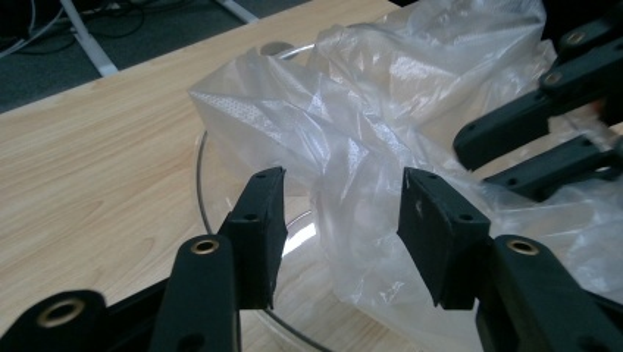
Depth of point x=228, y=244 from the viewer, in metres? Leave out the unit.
0.069
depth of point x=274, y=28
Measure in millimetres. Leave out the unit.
476
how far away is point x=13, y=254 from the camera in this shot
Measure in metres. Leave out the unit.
0.250
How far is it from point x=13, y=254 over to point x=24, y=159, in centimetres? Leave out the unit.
10.5
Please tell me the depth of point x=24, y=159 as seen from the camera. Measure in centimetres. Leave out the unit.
30.6
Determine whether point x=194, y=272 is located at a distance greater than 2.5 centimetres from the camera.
yep
